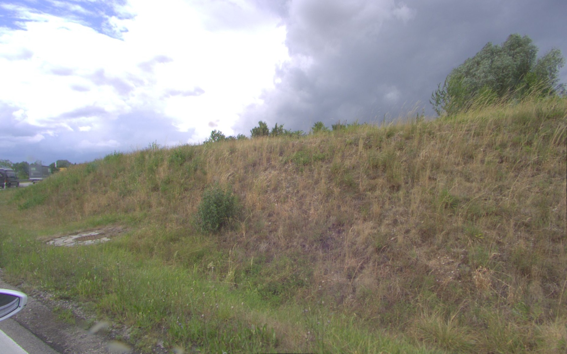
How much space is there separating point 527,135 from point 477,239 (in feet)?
11.4

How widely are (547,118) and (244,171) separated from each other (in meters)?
8.38

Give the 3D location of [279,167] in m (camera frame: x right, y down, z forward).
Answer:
(-0.13, -0.47, 9.17)

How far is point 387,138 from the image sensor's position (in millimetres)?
8541

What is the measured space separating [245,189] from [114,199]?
628 centimetres

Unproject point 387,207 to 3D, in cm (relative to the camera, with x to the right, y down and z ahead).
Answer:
(223, 52, 623)

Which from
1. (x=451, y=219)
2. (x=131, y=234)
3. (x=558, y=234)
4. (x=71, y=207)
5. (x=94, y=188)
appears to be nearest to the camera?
(x=558, y=234)

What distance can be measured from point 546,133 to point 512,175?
5.61 feet

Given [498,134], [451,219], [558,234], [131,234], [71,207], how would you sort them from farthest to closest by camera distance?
[71,207], [131,234], [498,134], [451,219], [558,234]

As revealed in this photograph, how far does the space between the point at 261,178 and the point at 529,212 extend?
618 cm

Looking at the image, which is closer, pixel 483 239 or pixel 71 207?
pixel 483 239

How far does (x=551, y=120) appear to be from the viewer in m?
6.99

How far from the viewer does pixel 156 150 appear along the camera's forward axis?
15195mm

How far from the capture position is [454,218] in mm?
5518

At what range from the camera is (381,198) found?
6389 mm

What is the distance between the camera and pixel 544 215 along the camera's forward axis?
15.7ft

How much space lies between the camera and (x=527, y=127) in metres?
6.84

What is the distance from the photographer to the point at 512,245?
184 inches

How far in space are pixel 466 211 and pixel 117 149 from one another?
62.6 feet

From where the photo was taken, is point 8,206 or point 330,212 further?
point 8,206

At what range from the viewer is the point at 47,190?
18.6 metres

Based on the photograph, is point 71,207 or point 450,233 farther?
point 71,207

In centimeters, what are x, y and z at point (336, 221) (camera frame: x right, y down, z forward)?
(114, 82, 627)
